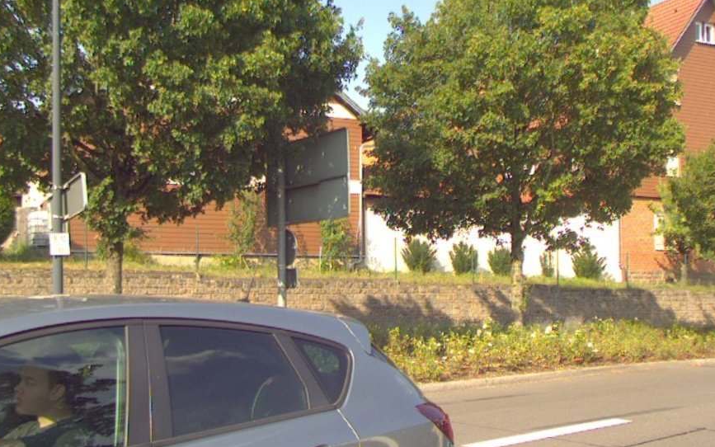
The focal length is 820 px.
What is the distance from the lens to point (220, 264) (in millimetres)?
25344

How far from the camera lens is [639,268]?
3457 cm

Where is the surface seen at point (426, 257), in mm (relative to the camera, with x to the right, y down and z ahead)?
(2417, 1192, 29388)

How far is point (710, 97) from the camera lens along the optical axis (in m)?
37.2

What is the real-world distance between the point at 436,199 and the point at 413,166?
2.98 ft

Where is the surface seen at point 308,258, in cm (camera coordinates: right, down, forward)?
(-172, 117, 2800)

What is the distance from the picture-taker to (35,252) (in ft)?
77.6

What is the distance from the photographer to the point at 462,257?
30.1 metres

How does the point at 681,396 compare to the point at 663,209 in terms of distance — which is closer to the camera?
the point at 681,396

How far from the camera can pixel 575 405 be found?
11.1 metres

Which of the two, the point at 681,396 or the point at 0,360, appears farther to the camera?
the point at 681,396

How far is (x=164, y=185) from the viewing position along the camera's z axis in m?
15.0

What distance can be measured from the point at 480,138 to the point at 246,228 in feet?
36.9

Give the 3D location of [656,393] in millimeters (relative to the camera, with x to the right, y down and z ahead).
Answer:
(4492, 2501, 12723)

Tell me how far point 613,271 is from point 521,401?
24.0 metres

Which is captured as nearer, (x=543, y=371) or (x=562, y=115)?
(x=543, y=371)

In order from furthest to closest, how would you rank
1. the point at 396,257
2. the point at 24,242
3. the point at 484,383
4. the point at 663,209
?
the point at 663,209 → the point at 396,257 → the point at 24,242 → the point at 484,383

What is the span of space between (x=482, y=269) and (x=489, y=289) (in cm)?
423

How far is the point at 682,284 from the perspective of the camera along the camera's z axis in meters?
31.7

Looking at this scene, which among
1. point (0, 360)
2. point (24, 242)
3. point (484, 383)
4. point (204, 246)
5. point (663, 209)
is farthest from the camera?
point (663, 209)

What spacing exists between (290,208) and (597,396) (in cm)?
586

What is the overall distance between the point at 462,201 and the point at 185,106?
8037mm

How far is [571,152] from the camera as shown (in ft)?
59.3
